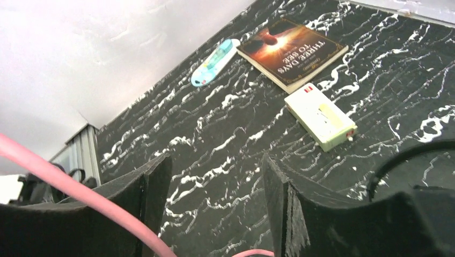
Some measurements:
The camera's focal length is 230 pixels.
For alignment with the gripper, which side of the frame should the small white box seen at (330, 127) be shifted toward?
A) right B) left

B

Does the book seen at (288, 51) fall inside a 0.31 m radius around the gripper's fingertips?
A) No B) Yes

A

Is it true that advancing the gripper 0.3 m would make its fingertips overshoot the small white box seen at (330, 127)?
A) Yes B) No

A

